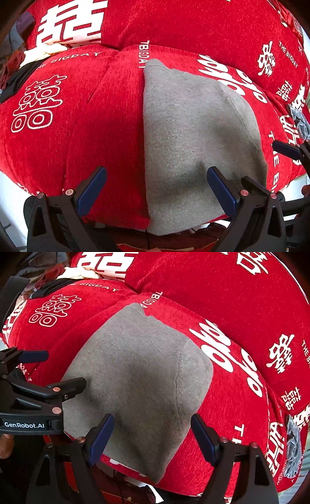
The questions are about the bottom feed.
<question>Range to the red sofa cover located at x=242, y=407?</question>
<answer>24.0 cm</answer>
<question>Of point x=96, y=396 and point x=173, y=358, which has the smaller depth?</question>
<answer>point x=96, y=396</answer>
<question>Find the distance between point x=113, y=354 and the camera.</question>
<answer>16.4 cm</answer>
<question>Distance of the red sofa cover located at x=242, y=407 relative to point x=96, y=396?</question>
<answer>32.3 cm</answer>
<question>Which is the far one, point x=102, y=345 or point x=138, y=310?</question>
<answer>point x=138, y=310</answer>
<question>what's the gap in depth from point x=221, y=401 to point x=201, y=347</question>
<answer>5.8 cm</answer>
